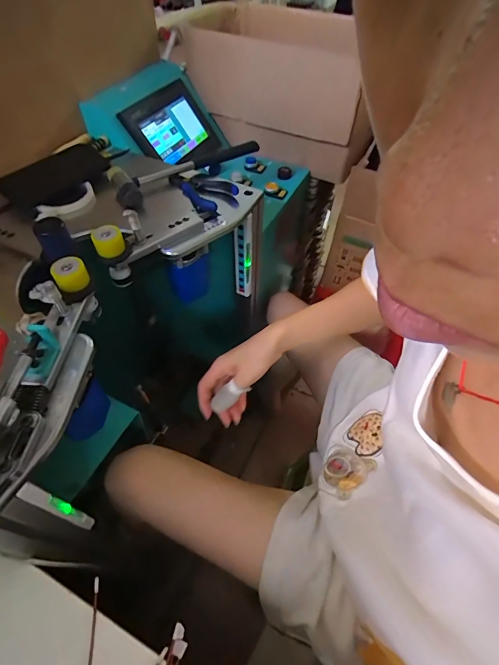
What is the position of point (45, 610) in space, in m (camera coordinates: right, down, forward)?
(-0.194, 0.264, 0.340)

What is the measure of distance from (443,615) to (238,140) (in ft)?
2.870

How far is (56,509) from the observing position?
0.370 metres

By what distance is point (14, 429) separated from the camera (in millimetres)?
316

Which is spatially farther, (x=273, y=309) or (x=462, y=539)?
(x=273, y=309)

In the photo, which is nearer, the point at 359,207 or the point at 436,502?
the point at 436,502

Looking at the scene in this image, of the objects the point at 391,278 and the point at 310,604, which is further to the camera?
the point at 310,604

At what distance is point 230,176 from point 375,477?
645mm

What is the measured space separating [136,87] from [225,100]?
0.185 metres

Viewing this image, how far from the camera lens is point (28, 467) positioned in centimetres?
31.5

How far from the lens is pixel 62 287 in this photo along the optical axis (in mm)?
401

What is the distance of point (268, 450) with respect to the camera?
1.142 m

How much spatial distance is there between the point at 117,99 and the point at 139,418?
0.589 m

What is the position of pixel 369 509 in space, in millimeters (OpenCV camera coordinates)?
(125, 185, 373)

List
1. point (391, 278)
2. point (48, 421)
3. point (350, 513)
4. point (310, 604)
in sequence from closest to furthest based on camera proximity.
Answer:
point (391, 278) < point (48, 421) < point (350, 513) < point (310, 604)

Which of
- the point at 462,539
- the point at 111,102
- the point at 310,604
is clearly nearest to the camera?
the point at 462,539

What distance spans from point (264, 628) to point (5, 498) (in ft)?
2.755

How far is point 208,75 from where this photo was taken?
722mm

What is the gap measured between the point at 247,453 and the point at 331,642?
0.720 meters

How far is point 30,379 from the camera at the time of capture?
0.346 metres

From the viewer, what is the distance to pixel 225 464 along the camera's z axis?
43.76 inches

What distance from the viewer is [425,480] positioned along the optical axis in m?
0.244

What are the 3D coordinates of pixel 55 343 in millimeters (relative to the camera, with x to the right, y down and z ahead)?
(-199, 12, 367)
